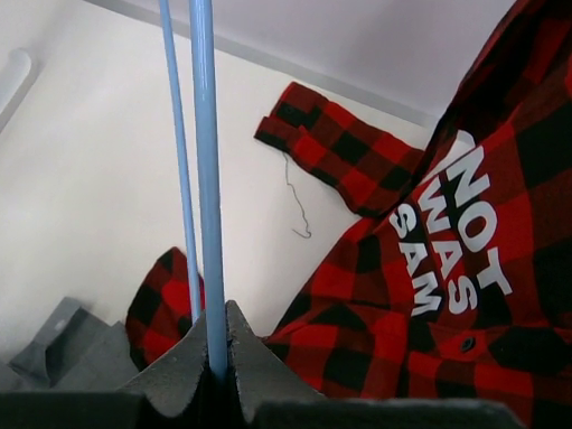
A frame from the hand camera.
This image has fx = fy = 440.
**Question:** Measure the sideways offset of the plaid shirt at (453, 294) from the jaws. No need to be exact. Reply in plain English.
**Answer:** Approximately 18 cm right.

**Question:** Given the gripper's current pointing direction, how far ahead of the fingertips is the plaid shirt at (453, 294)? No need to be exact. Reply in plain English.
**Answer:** Roughly 11 cm ahead of the tips.

